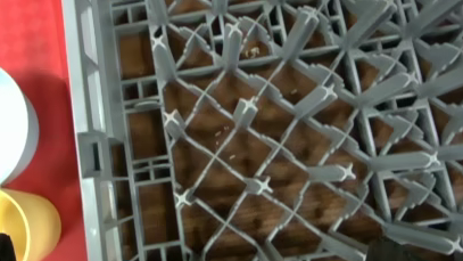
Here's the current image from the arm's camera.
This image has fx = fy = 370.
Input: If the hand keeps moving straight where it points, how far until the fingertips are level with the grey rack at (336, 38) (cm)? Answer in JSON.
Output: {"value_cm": 25.0}
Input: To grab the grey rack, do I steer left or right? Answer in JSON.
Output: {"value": "right"}
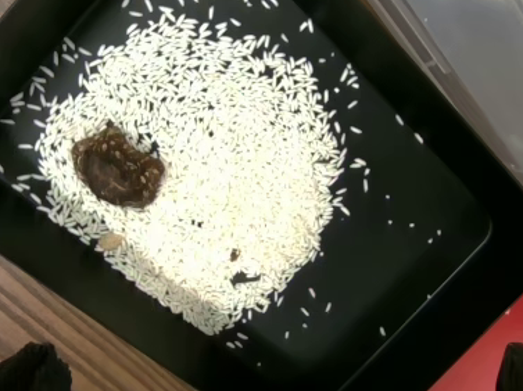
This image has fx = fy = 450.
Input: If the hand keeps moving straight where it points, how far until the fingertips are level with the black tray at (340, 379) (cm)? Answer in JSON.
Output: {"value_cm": 13.8}
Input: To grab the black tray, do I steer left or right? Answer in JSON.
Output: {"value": "right"}
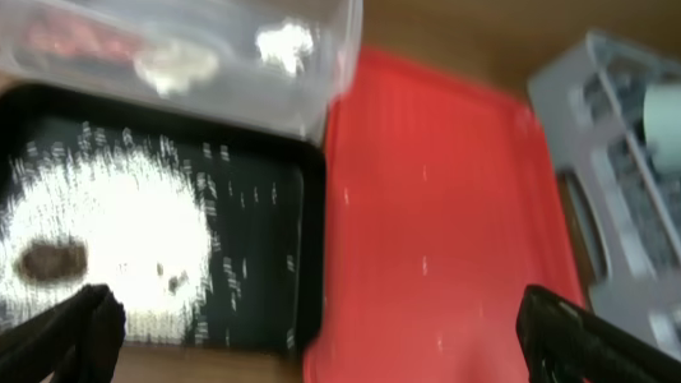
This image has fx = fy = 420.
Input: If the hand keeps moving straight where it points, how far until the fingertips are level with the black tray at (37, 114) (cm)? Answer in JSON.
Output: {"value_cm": 25.9}
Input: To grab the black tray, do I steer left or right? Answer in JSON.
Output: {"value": "left"}
